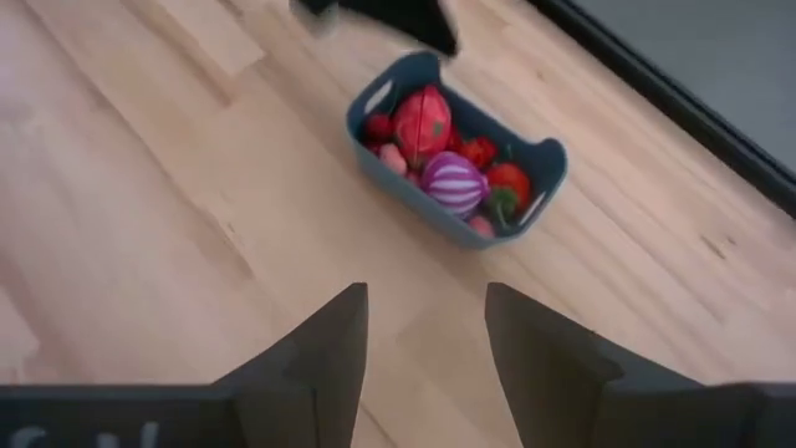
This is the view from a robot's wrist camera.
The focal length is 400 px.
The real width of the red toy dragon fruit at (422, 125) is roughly 5 cm.
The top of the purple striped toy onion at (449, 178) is 5 cm above the work surface.
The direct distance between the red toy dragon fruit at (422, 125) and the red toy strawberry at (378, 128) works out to 4 cm.
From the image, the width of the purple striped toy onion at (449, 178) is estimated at 5 cm.
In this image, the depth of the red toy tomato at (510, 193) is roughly 31 cm.
